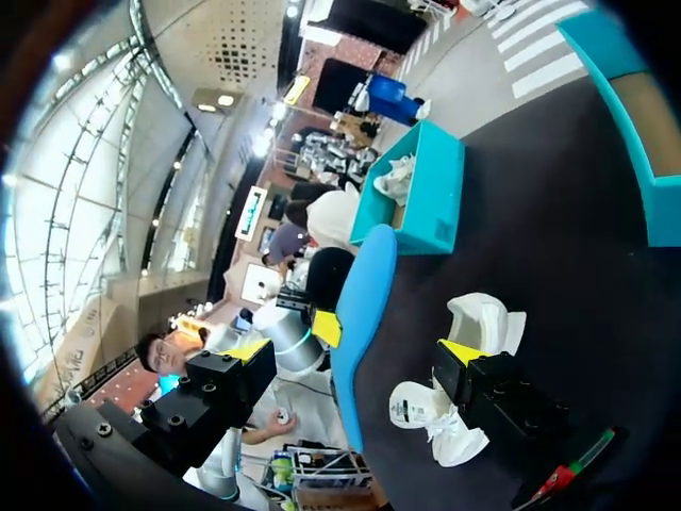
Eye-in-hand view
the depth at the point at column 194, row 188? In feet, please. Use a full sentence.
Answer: Measured from the camera, the point at column 194, row 188 is 17 feet away.
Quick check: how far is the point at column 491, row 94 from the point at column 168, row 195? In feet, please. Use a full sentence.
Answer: Taking depth into account, the point at column 491, row 94 and the point at column 168, row 195 are 23 feet apart.
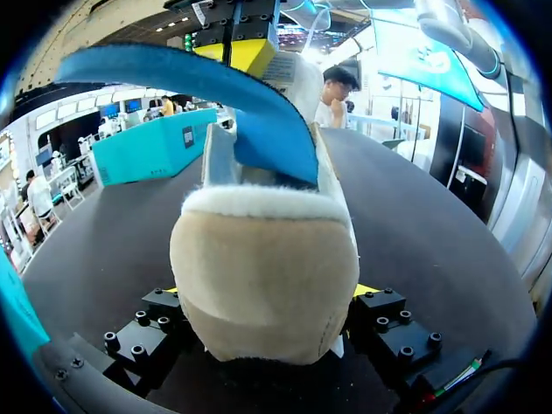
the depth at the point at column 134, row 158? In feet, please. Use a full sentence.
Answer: Measured from the camera, the point at column 134, row 158 is 1 foot away.
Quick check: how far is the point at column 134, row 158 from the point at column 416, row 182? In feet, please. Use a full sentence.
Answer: Taking depth into account, the point at column 134, row 158 and the point at column 416, row 182 are 2 feet apart.
